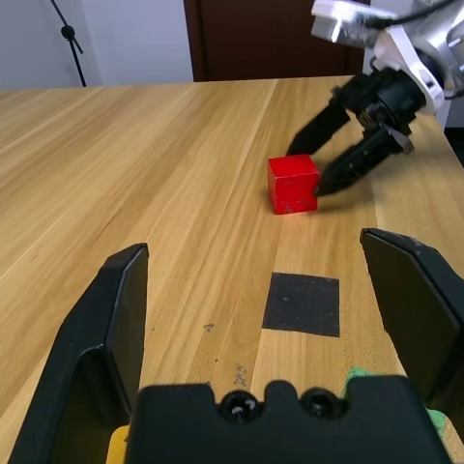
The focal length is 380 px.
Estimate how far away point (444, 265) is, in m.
0.091
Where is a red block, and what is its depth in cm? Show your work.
Pixel: (294, 184)
Endpoints: (291, 156), (296, 212)
Apparent size = √((296 - 291)² + (212 - 156)²) = 56 px
Real size ≈ 5.3 cm
Depth = focal length · real size / apparent size = 380 · 5.3 / 56 = 36.0 cm
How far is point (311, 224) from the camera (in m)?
0.340
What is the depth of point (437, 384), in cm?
8.3
